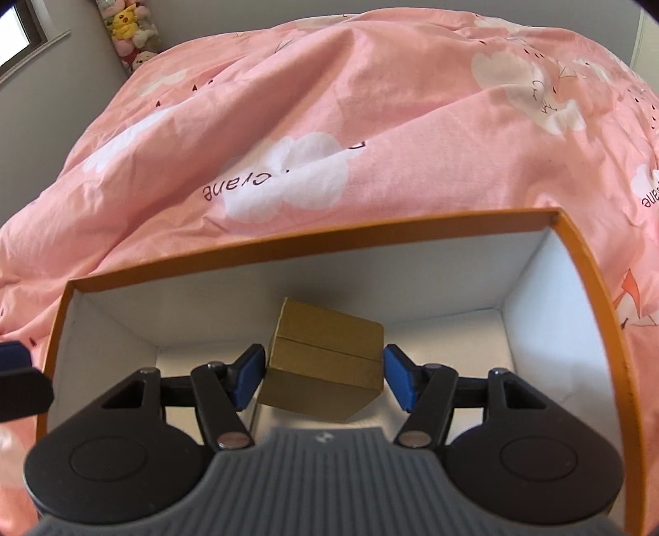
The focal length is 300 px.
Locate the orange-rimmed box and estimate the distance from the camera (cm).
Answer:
(288, 243), 14.3 cm

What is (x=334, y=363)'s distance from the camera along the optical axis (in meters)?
0.13

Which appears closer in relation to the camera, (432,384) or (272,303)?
(432,384)

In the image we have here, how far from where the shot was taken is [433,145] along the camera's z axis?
0.726 feet

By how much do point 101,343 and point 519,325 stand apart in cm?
29.8

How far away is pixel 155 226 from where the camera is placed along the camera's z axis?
0.976 feet

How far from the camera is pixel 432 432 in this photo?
5.8cm

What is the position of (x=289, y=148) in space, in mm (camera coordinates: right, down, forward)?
(-33, -121, 272)

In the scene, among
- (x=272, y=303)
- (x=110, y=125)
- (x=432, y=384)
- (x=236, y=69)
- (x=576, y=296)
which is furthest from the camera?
(x=110, y=125)

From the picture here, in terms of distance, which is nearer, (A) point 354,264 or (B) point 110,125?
(A) point 354,264

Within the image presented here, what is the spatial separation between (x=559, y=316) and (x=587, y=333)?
0.03 metres

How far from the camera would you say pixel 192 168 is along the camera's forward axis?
28.6cm

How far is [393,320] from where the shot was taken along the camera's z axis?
220mm

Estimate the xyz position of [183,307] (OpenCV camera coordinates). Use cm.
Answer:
(-9.0, 1.9, 18.3)

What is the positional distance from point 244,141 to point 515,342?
1.006 ft

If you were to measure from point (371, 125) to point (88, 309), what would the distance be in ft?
0.92

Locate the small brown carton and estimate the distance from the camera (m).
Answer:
(325, 363), 0.131 m

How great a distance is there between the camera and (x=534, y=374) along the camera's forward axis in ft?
0.53

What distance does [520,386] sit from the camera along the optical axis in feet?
0.23
